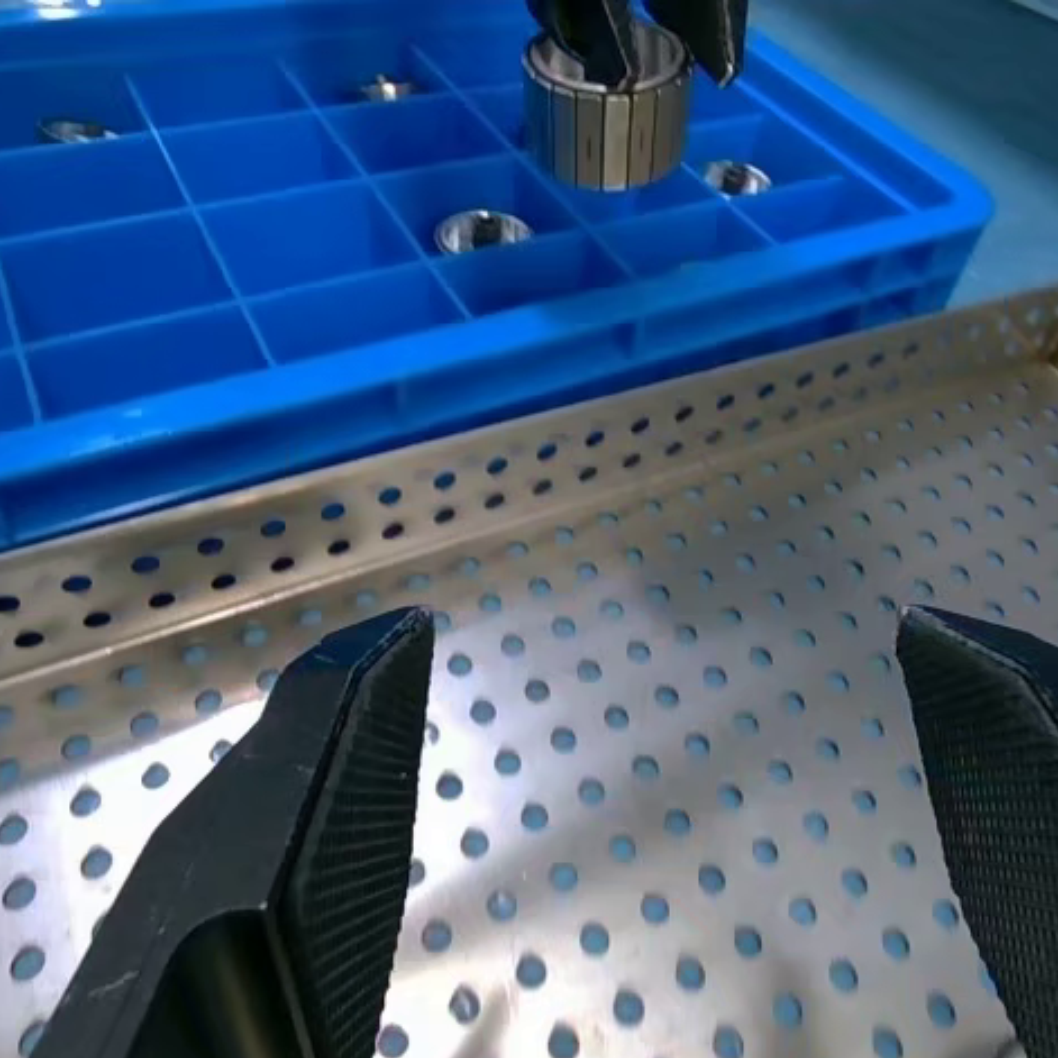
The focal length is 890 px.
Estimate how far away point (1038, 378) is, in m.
0.321
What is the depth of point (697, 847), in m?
0.196
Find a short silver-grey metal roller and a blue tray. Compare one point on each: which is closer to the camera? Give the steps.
Short silver-grey metal roller: pixel (600, 135), depth ≈ 19.1 cm
Blue tray: pixel (66, 315), depth ≈ 26.5 cm
Compare the depths: 19.1 < 26.5
Closer to the camera: short silver-grey metal roller
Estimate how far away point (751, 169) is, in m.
0.342
